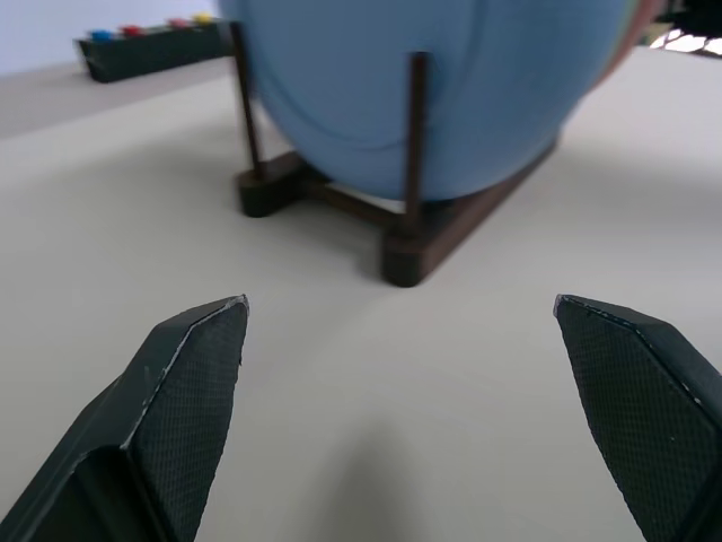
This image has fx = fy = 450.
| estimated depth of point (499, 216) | 26.0 centimetres |
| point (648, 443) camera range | 7.0 centimetres |
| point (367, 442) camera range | 14.2 centimetres |
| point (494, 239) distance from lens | 24.1 centimetres |
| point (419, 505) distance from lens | 12.6 centimetres |
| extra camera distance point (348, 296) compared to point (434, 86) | 3.9 centimetres |
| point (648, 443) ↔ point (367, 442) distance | 8.9 centimetres |
